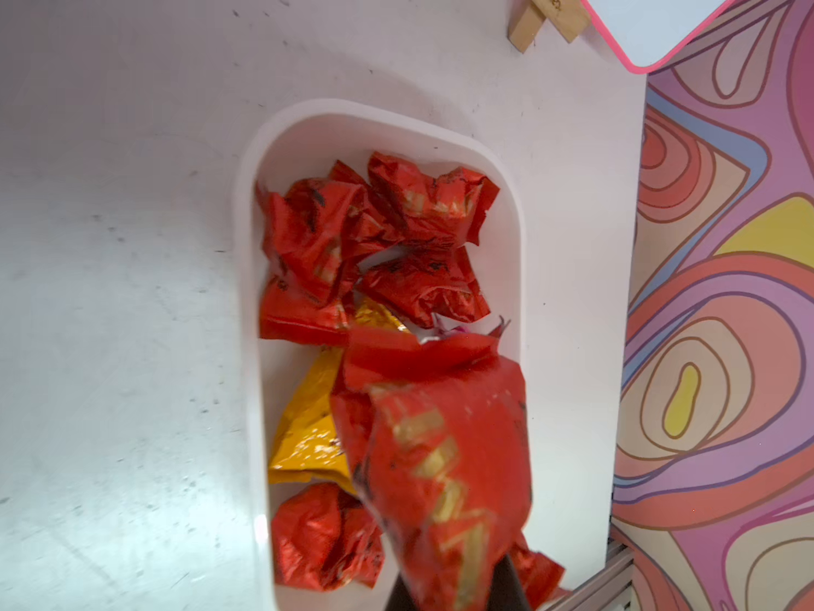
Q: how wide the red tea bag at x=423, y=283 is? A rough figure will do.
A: I'd put it at 2 in.
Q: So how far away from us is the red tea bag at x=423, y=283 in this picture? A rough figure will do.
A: Its depth is about 9 in.
